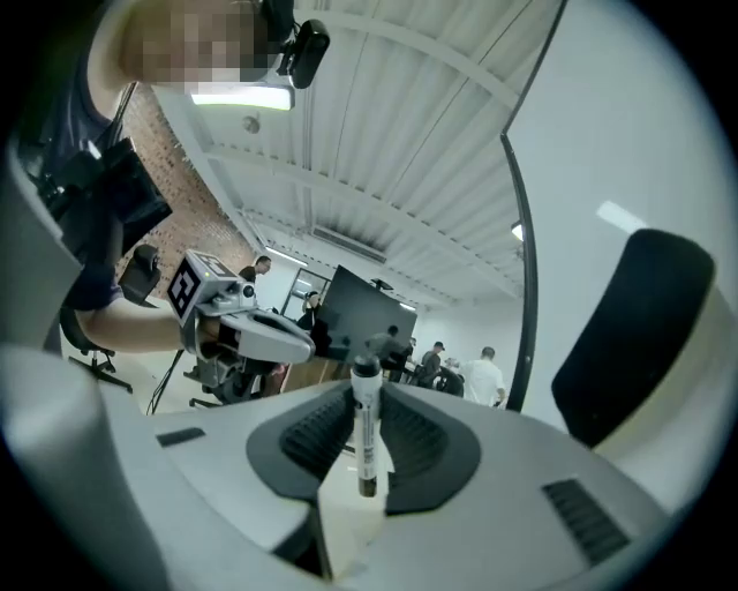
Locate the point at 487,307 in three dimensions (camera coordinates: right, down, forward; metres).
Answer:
(2.587, 0.326, 3.334)

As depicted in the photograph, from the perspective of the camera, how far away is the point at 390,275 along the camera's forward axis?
3.985 meters

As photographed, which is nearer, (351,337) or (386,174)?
(351,337)

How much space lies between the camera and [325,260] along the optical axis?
4.031m

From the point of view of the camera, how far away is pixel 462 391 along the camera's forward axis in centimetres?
65.8

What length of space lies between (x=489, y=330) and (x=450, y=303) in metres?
1.385

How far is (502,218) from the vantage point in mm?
1661

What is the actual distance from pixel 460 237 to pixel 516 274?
4.310 ft

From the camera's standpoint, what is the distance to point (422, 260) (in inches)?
126.31

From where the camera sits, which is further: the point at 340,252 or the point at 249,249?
the point at 249,249

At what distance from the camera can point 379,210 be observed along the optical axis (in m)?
2.136

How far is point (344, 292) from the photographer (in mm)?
1350

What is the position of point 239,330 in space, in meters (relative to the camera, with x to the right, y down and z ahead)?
(-0.137, 0.041, 0.159)

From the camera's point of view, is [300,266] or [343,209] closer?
[343,209]

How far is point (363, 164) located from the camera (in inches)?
66.56

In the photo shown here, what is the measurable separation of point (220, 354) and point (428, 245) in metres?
2.934

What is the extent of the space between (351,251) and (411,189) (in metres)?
1.491
